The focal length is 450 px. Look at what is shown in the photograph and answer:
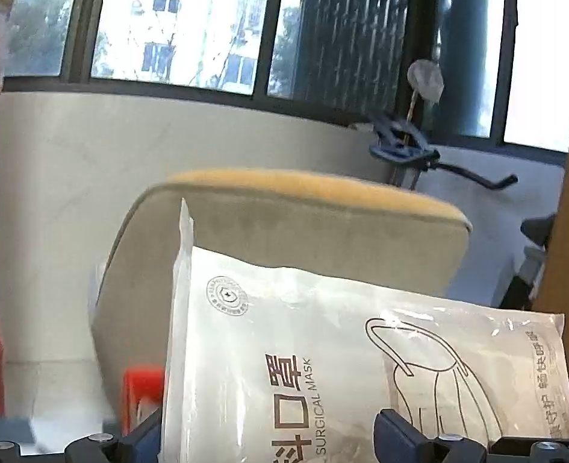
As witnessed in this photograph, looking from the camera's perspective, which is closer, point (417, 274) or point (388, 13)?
point (417, 274)

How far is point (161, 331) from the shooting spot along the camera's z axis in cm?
46.9

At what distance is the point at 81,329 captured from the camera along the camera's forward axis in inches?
61.04

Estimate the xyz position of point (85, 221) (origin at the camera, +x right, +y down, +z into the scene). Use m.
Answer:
(-0.699, -0.054, 1.491)

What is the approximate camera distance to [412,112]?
6.576 ft

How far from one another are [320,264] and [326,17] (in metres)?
1.764

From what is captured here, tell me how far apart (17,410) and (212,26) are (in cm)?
158.8

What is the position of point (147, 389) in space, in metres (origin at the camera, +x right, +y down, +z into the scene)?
(-0.126, 0.141, 0.381)

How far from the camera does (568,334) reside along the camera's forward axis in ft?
2.149

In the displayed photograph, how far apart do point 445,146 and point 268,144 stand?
2.505 feet

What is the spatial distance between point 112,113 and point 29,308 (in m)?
0.767

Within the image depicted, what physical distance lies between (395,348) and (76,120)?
1525mm

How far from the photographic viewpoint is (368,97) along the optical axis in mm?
2059

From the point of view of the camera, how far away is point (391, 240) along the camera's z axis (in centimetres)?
47.3

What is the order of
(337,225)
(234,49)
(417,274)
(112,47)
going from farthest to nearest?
(234,49) > (112,47) > (417,274) > (337,225)

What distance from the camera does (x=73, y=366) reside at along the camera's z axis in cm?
152.8

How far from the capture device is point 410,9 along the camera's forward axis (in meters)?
2.031

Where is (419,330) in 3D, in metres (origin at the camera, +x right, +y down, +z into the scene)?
(0.057, 0.040, 0.181)

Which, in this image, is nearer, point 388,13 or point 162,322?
point 162,322

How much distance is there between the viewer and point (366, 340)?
0.167 metres

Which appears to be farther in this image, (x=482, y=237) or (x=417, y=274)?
(x=482, y=237)

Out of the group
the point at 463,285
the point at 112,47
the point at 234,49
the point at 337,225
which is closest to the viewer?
the point at 337,225

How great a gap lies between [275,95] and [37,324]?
1.314m
